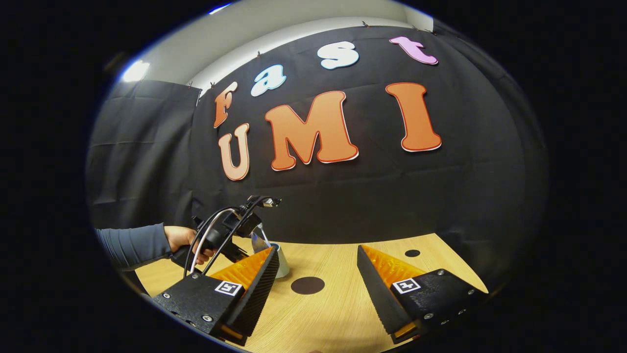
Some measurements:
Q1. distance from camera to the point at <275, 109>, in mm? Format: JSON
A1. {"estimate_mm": 609}

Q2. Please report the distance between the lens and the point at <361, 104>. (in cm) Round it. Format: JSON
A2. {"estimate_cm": 48}

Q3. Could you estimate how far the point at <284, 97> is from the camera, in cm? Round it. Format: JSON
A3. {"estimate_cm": 59}

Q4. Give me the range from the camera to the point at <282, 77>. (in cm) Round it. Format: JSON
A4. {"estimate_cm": 59}

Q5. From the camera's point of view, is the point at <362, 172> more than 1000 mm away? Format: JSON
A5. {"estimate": false}

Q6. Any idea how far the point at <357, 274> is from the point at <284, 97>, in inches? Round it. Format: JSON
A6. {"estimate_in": 31}

